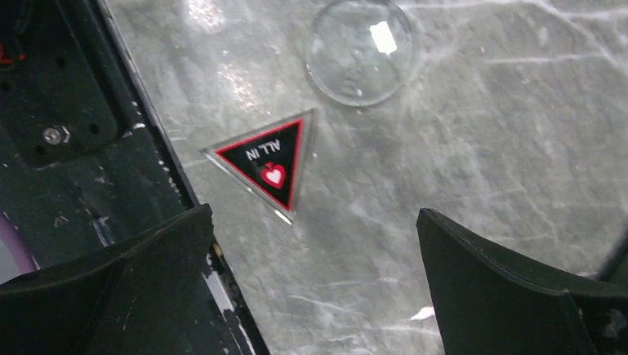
Q: From where this photo was taken, how far away is point (x=112, y=258)? [cm] Number only.
A: 9.1
Q: Which has the lower depth value, point (x=362, y=294) or point (x=549, y=120)?
A: point (x=549, y=120)
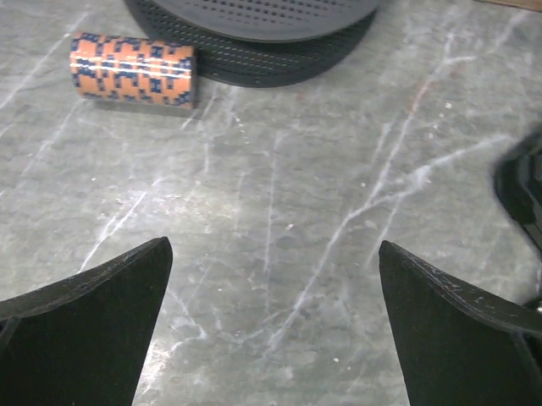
Q: From where this photo was taken, how far away is point (x=22, y=82)? [cm] Number only.
A: 24.7
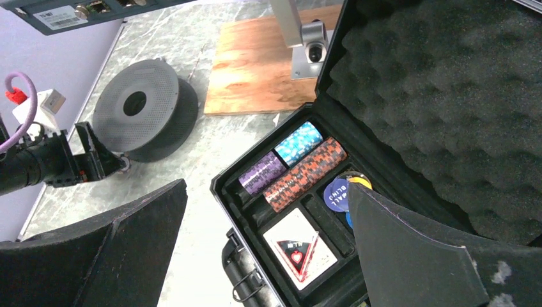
Q: From where this photo was taken, how far away is point (x=271, y=112)? [cm] Number only.
A: 50.2
